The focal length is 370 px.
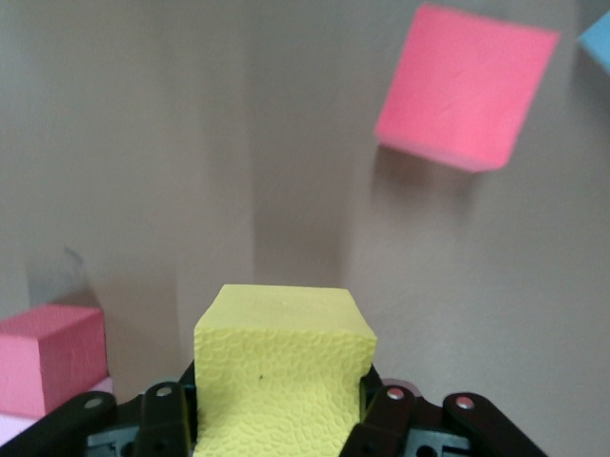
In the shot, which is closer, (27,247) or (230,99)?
(230,99)

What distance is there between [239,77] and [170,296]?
0.560ft

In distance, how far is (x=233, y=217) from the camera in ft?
0.87

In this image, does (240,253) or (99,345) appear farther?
(99,345)

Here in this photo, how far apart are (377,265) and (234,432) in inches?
6.01

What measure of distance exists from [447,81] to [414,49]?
0.070 ft

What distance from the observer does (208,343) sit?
113mm

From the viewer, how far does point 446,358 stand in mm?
243

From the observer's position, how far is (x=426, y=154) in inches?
7.56

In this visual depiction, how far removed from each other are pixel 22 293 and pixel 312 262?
0.26 meters

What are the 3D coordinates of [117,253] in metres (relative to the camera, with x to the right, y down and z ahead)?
(-0.151, 0.017, 0.292)

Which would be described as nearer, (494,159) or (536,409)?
(494,159)

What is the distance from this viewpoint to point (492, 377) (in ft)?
0.78

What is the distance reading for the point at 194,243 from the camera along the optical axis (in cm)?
27.5

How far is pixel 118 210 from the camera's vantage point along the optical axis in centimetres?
28.6

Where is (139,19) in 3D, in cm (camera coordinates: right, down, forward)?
(-12.0, -15.2, 26.2)

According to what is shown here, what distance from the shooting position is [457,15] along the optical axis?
164 mm
